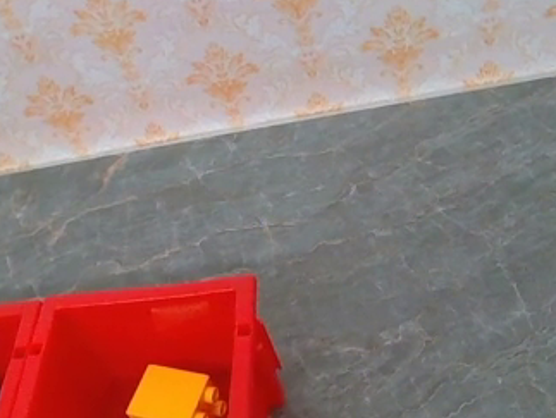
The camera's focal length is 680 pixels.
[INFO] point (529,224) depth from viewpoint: 43.1 centimetres
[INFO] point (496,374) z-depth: 36.5 centimetres
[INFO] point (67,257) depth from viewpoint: 50.1 centimetres
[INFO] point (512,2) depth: 51.4 centimetres
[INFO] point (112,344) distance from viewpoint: 37.4 centimetres
